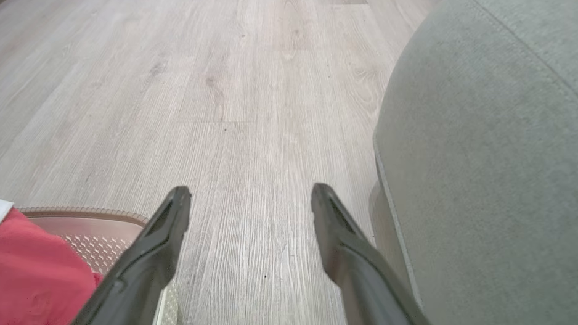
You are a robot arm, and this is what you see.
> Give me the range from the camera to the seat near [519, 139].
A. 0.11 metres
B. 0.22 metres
B
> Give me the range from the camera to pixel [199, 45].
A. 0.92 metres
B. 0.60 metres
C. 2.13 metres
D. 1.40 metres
A
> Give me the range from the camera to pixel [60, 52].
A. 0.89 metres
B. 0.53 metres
A
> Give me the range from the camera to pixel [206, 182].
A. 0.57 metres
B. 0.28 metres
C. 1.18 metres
A
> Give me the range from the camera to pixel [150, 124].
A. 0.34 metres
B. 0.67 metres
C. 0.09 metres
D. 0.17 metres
B
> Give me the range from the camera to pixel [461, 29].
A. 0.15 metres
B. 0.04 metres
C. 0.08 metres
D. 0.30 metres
D
